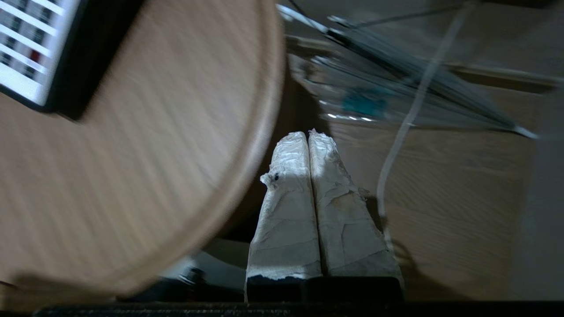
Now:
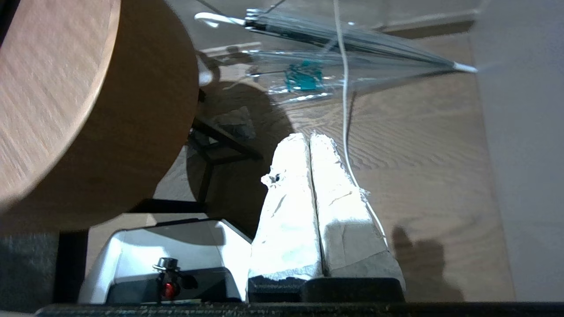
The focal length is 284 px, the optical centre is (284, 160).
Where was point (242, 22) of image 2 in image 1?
[323, 28]
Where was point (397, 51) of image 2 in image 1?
[468, 102]
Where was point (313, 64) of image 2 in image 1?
[382, 93]
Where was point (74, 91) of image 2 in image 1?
[202, 178]
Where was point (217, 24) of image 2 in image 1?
[290, 19]
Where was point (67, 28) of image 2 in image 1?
[201, 86]
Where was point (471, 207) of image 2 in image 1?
[482, 266]
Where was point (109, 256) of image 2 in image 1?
hidden
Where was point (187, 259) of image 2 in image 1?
[213, 272]
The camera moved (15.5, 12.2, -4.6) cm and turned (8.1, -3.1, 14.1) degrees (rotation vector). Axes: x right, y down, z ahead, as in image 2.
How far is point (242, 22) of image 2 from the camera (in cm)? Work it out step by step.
Same point in image 1: (323, 28)
Lens distortion: small
With the camera's turn undone = (323, 28) rotated by (-8.1, 3.1, -14.1) degrees = (309, 66)
Disparity in x = 309 − 242 = 67 px
Pixels from centre = 309 − 284 = 25 px
Depth = (focal length × move right − pixels from centre × move ahead) / disparity = (284 × 15.5 − 25 × (-4.6)) / 67 = (4402 − (-115)) / 67 = 4517 / 67 = 67.4 cm
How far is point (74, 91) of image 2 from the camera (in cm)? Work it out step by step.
Same point in image 1: (202, 178)
Lens distortion: small
With the camera's turn undone = (202, 178) rotated by (-8.1, 3.1, -14.1) degrees = (228, 236)
Disparity in x = 228 − 74 = 154 px
Pixels from centre = 228 − 284 = -56 px
Depth = (focal length × move right − pixels from centre × move ahead) / disparity = (284 × 15.5 − (-56) × (-4.6)) / 154 = (4402 − 257.6) / 154 = 4144.4 / 154 = 26.9 cm
